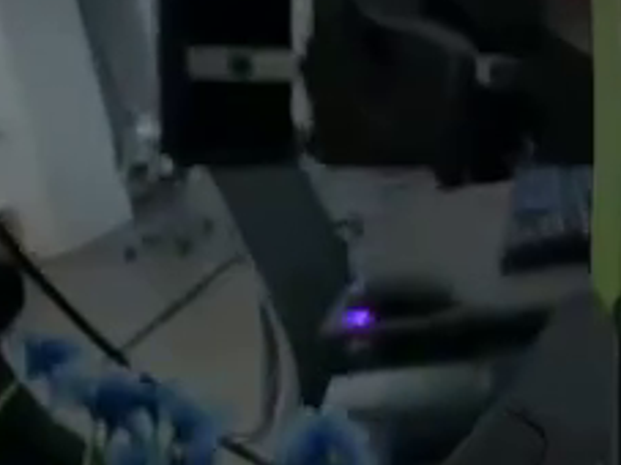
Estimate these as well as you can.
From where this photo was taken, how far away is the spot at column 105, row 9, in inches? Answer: 220.5 in
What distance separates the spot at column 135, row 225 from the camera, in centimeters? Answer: 574.0 cm
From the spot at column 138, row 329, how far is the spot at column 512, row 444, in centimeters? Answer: 417.2 cm
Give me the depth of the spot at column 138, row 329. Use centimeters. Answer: 415.6 cm
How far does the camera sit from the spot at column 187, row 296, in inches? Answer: 175.5 in
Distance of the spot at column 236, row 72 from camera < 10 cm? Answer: nope
